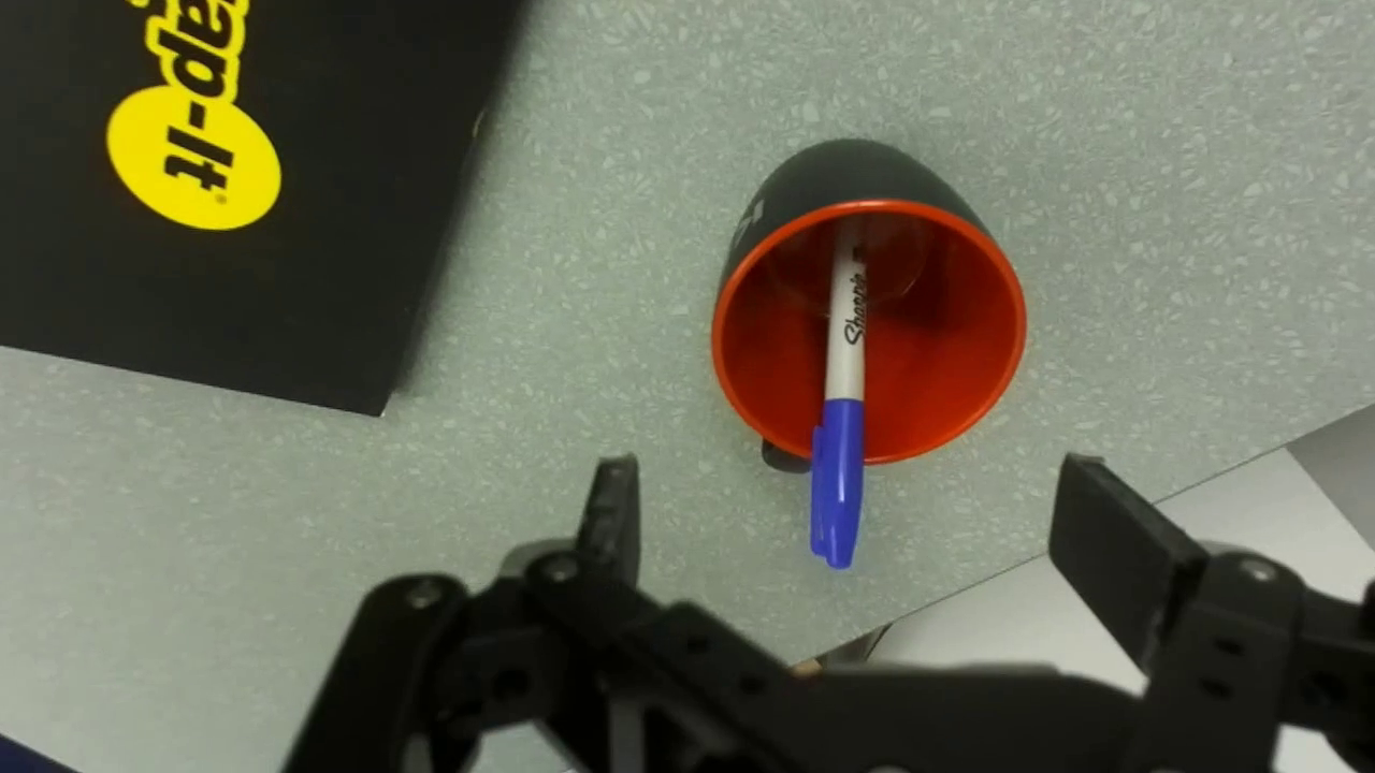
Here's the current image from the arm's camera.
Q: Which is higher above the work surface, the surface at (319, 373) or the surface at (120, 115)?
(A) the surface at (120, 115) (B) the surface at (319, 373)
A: (A) the surface at (120, 115)
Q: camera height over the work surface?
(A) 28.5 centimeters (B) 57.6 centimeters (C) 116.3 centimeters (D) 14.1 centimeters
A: (A) 28.5 centimeters
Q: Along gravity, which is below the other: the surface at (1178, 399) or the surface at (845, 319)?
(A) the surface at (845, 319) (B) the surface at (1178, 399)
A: (B) the surface at (1178, 399)
